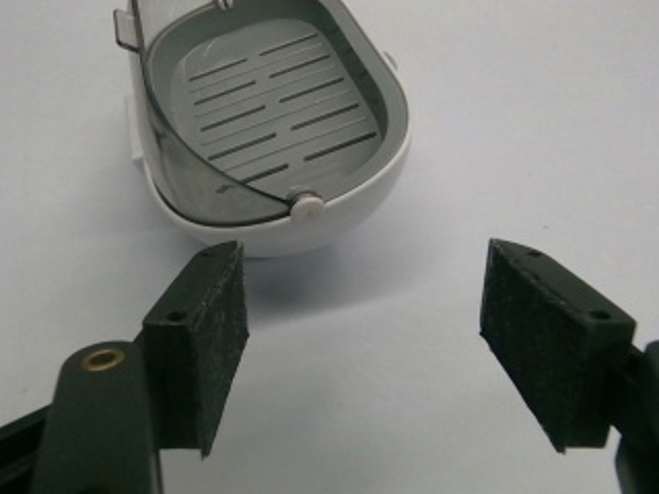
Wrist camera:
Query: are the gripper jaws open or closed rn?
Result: Open, spread wide apart
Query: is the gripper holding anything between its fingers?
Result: No, there's nothing between the fingers.
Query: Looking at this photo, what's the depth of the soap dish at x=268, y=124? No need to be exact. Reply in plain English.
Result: The scene depth at the soap dish at x=268, y=124 is 16 cm.
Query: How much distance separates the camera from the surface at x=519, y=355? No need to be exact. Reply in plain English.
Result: The distance from the camera to the surface at x=519, y=355 is 9 cm.
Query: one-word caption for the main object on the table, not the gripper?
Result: Container
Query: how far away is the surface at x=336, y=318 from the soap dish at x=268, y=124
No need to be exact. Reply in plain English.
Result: The soap dish at x=268, y=124 and the surface at x=336, y=318 are 7 cm apart.
